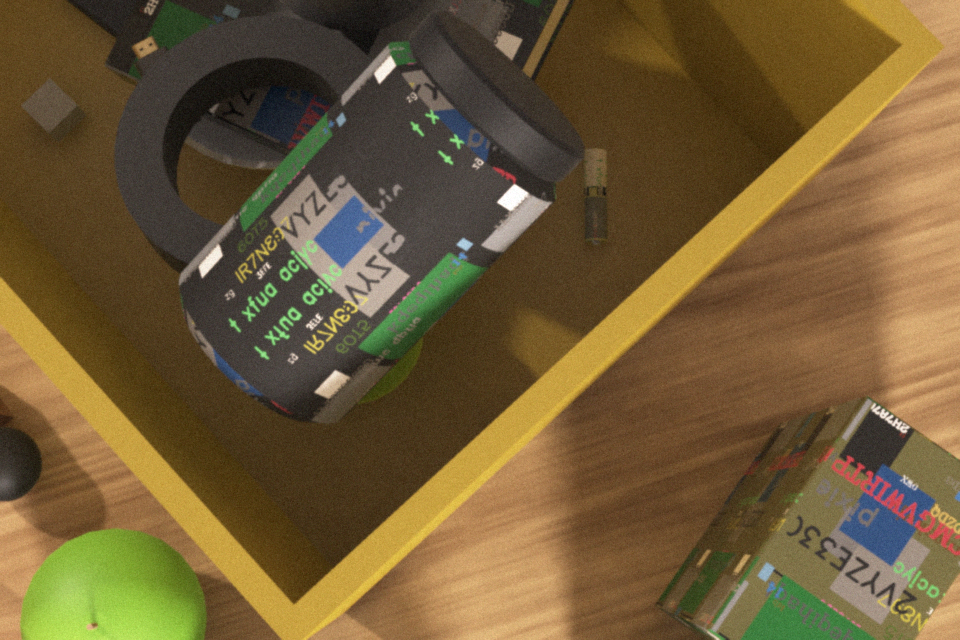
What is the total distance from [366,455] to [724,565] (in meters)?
0.19

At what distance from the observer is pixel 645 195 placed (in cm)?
78.0

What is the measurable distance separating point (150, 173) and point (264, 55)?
67 millimetres

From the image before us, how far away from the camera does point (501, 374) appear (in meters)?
0.77

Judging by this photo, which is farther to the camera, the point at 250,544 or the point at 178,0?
the point at 178,0

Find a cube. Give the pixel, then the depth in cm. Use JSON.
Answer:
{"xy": [54, 110], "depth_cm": 76.5}

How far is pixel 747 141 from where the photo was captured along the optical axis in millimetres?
783

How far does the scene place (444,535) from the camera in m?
0.76

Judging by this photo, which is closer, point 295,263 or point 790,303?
point 295,263

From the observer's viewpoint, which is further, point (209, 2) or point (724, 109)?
point (724, 109)

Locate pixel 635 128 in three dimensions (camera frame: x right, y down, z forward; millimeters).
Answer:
(74, -91, 784)

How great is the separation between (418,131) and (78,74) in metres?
0.30

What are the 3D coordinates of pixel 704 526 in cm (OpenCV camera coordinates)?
(10.4, 9.5, 76.4)

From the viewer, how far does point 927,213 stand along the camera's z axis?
0.78 metres

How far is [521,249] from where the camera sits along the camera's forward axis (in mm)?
777

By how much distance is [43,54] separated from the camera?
30.99 inches

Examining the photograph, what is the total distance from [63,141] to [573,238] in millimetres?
245

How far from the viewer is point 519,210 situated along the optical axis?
0.56 metres
